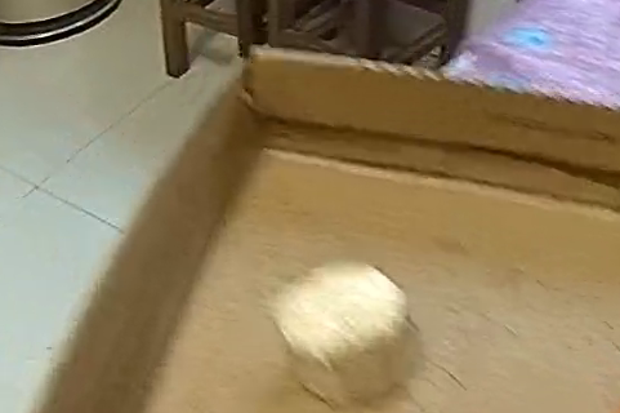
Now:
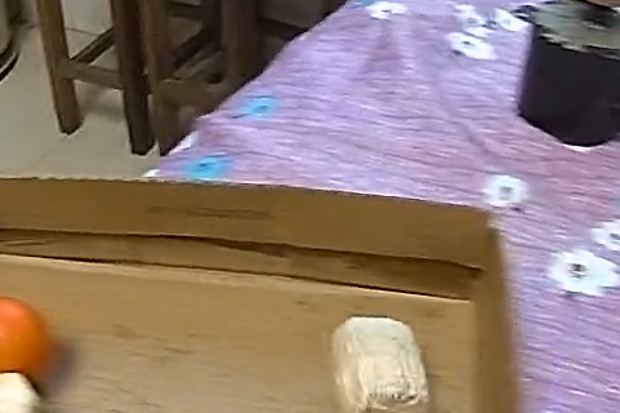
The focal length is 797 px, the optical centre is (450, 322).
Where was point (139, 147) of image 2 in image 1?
hidden
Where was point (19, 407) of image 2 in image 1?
[388, 304]
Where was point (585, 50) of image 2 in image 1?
out of view
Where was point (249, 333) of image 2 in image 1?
[588, 260]
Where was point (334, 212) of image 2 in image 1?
out of view
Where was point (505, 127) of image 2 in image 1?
out of view
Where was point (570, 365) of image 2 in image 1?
out of view
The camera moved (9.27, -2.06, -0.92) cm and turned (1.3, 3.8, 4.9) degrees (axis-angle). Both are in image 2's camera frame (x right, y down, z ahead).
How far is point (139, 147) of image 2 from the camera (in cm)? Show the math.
Same point in image 1: hidden, so can't triangulate
Estimated depth ≈ 149.3 cm
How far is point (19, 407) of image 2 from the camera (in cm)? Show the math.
Same point in image 1: (388, 304)
Lens distortion: too large to triangulate
Estimated depth ≈ 20.1 cm
